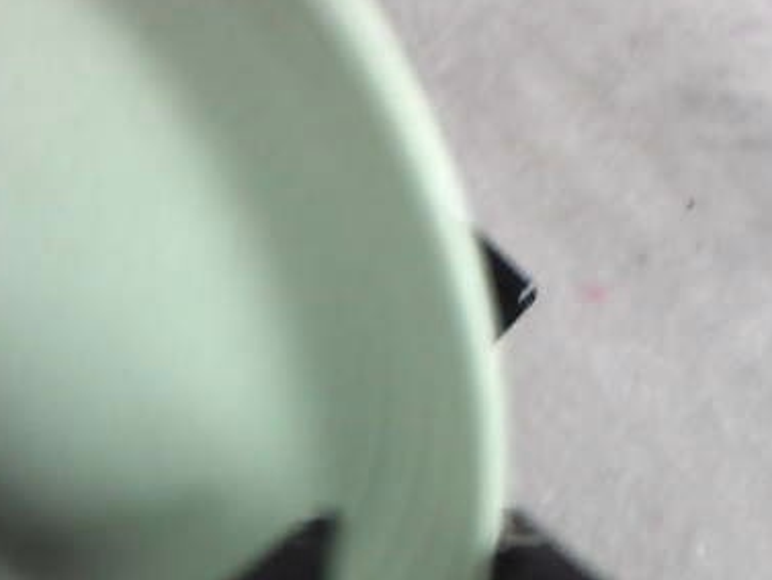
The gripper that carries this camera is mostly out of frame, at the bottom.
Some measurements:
finger alignment to the green plate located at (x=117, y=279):
5.1 centimetres left, 2.8 centimetres up
the green plate offset from the fingertips along pointing direction:
4.4 centimetres
